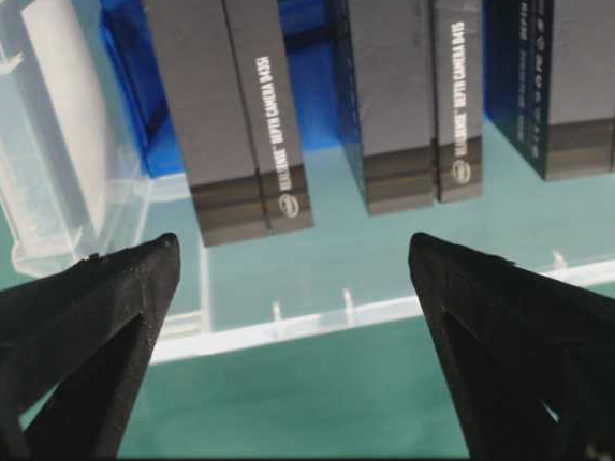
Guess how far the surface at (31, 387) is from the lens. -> 91 millimeters.
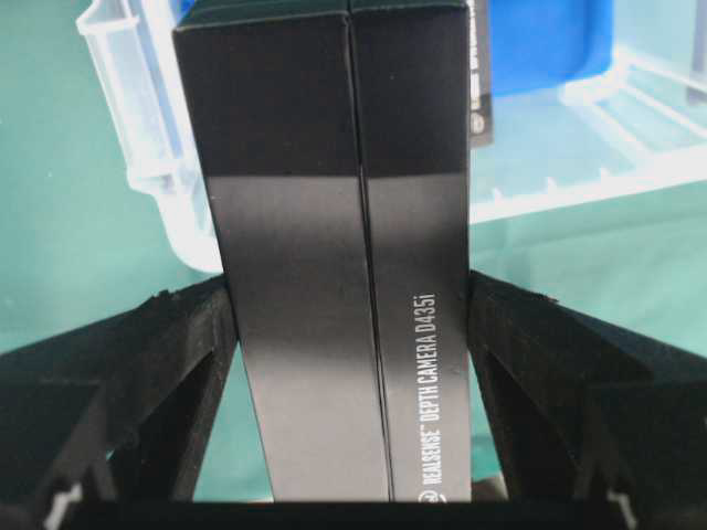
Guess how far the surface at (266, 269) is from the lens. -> 146 millimeters.
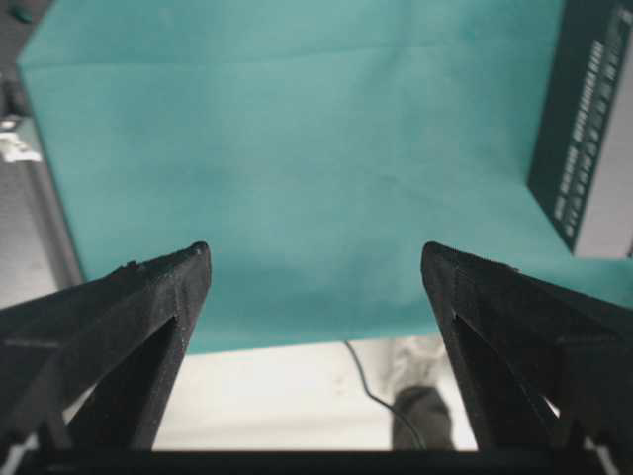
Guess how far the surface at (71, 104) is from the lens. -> 395 millimeters.
